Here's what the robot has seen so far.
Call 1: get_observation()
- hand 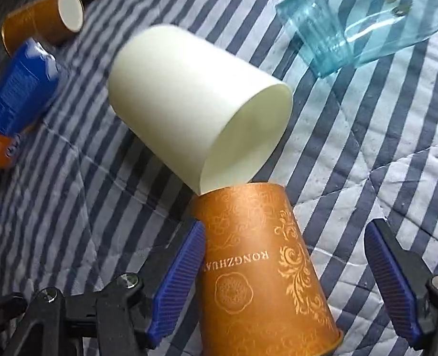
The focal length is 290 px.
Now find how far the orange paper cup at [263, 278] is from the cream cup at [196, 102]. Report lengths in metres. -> About 0.082 m.
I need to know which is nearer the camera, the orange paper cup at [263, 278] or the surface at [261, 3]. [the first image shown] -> Pretty sure it's the orange paper cup at [263, 278].
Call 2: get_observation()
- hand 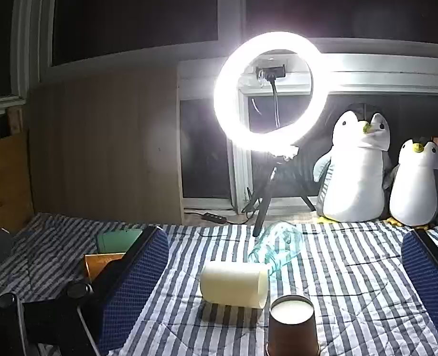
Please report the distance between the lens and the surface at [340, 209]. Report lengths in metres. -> Somewhere near 0.674 m.
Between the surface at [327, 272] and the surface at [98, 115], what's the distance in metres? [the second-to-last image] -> About 0.221 m.
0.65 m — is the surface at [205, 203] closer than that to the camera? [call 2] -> no
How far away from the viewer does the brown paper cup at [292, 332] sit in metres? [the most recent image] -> I'd estimate 0.310 m.
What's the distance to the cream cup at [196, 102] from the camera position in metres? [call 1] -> 0.130 m from the camera.
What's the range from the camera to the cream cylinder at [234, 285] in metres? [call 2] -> 0.435 m.
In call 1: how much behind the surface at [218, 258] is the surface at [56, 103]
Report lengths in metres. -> The surface at [56, 103] is farther by 0.141 m.
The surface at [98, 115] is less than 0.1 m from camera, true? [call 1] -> no
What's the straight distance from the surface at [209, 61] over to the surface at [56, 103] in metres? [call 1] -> approx 0.215 m
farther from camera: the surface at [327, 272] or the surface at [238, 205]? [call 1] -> The surface at [327, 272] is further.
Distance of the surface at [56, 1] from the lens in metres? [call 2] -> The surface at [56, 1] sits about 0.778 m away.
